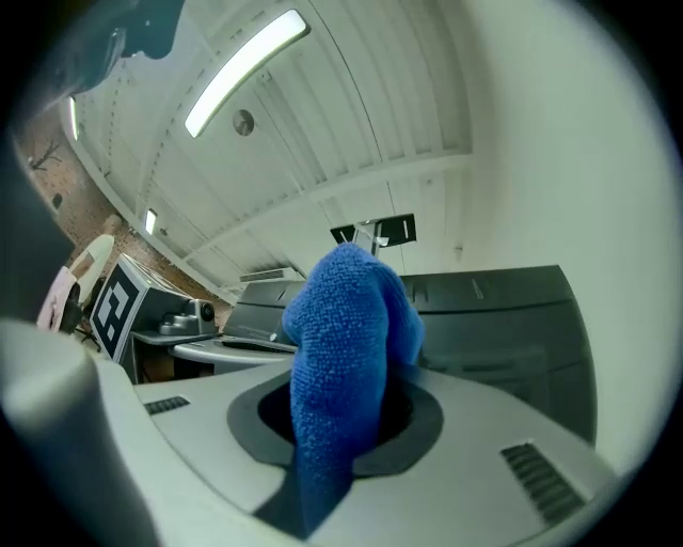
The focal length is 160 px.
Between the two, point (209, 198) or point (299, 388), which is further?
point (209, 198)

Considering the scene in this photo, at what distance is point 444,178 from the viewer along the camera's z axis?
1.097 meters

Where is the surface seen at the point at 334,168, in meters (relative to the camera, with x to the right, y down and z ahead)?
(-0.057, -0.925, 1.290)

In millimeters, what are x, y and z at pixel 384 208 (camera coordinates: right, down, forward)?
(433, -628, 1508)

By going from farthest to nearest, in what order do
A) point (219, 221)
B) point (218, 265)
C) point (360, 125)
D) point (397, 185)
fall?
point (218, 265) → point (219, 221) → point (397, 185) → point (360, 125)

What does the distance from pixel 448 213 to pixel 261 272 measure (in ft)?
9.404

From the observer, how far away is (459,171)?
100.3 centimetres

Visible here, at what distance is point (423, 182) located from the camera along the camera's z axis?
1.182 meters

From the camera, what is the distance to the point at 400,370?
0.241 ft

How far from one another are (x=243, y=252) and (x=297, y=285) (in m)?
2.713

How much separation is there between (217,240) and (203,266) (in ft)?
4.814

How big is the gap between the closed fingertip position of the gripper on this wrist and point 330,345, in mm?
49

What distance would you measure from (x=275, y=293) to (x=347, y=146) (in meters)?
1.254

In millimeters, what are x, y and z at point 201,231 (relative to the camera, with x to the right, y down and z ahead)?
(-2621, -769, 2422)

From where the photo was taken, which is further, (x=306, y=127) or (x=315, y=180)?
(x=315, y=180)

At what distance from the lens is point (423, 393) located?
5.5cm

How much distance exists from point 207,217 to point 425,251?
127.28 inches

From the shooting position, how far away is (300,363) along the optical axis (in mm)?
65

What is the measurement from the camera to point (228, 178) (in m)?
1.510

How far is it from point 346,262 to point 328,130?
146.8 cm

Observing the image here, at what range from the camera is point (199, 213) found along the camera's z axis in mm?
2031

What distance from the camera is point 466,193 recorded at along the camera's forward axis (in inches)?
44.14

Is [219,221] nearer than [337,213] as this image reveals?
No

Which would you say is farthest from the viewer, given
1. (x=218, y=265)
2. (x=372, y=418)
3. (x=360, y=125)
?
(x=218, y=265)

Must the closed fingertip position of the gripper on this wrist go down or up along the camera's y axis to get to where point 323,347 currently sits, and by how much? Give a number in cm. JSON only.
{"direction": "up", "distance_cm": 2.2}

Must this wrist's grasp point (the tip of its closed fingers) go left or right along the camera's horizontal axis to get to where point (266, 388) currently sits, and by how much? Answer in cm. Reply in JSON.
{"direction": "left", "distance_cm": 2.6}

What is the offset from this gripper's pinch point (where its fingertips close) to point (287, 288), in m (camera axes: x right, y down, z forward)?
(-0.189, 0.008, 0.467)
